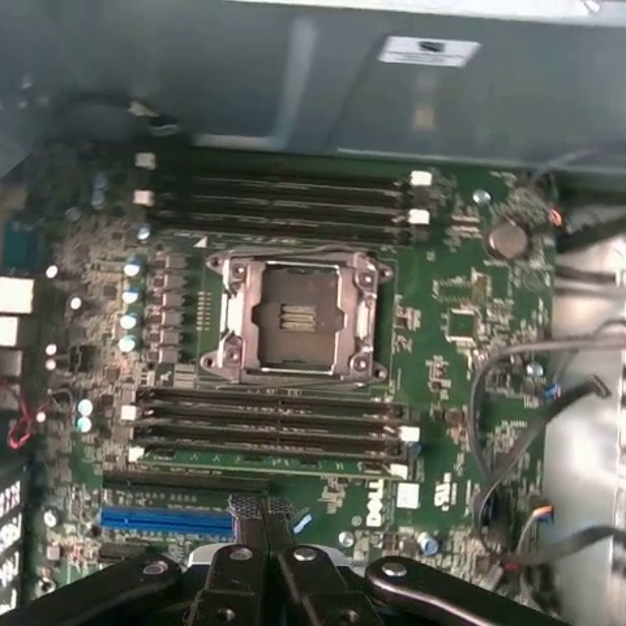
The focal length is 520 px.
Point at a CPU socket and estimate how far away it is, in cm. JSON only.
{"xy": [298, 309], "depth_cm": 28.6}
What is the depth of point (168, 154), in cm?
28.6
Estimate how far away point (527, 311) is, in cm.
28.7
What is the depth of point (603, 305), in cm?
30.3
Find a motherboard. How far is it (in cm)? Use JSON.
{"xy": [271, 325], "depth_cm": 28.4}
